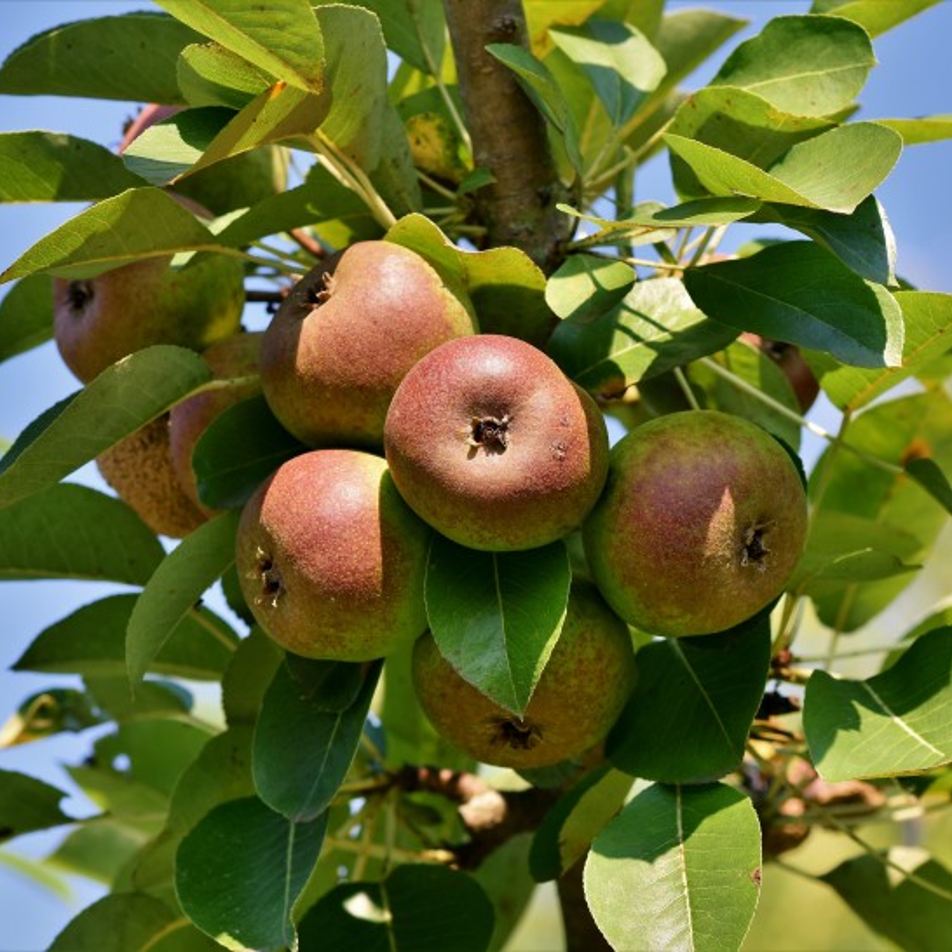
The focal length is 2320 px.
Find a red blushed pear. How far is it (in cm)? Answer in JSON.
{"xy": [553, 701], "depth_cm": 56.9}
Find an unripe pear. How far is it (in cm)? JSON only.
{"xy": [696, 523], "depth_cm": 54.9}
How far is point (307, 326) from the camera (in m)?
0.564
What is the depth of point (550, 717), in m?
0.572
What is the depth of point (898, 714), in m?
0.583
